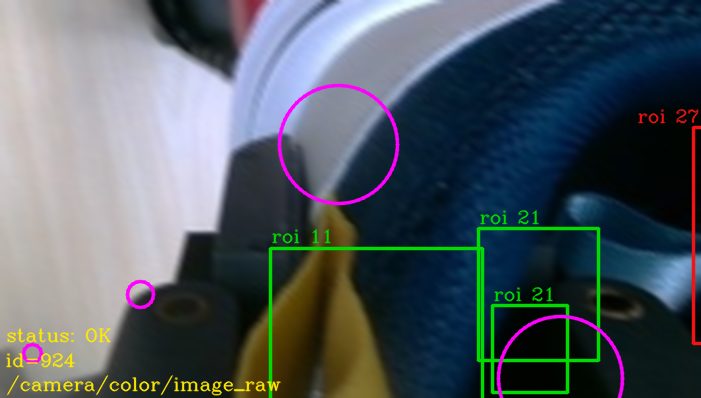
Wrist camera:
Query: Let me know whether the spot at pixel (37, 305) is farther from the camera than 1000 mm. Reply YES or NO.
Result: NO
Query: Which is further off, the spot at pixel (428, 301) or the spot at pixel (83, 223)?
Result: spot at pixel (83, 223)
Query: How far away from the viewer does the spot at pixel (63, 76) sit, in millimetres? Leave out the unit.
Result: 467
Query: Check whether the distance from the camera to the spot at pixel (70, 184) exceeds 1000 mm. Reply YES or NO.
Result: NO
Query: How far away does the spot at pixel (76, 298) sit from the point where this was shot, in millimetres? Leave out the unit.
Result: 519
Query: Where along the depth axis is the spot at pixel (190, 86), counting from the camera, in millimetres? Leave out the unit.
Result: 502
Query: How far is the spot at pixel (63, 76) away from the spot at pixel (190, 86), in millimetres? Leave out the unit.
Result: 88
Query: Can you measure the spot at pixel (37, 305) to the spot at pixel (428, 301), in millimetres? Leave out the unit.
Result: 501
